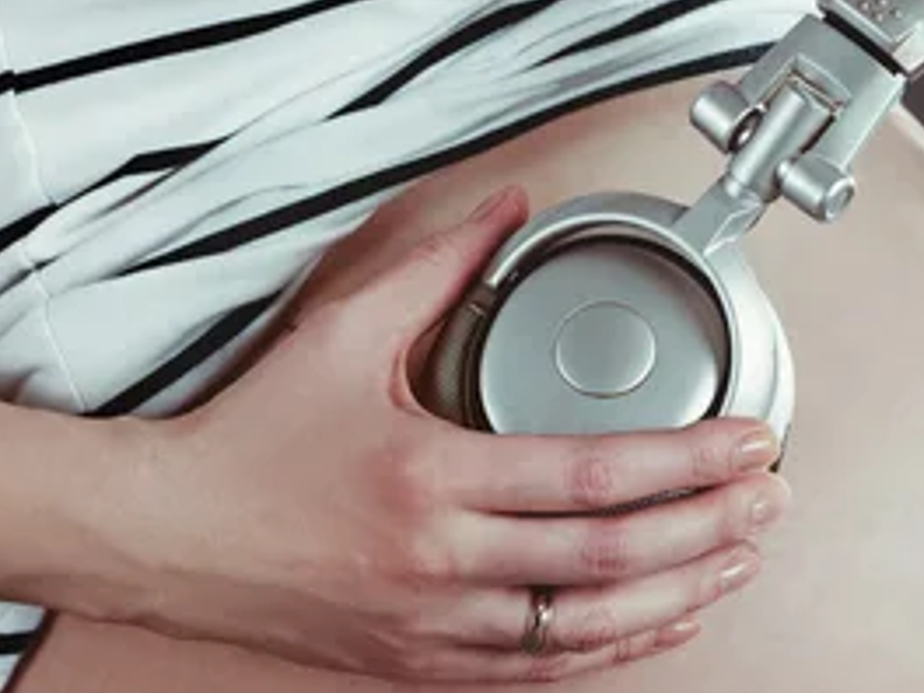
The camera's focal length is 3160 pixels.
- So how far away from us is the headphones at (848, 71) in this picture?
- 77.3 cm.
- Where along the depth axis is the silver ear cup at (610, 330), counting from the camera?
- The depth is 77.7 cm.
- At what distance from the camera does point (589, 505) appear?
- Close to 77.2 cm.
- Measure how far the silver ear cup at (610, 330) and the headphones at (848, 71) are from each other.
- roughly 8.6 cm
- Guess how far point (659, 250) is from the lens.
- Maybe 77.3 cm.
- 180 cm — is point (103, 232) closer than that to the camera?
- Yes
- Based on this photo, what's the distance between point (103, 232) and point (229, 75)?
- That's roughly 5.5 cm.
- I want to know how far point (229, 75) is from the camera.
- 85.9 cm.
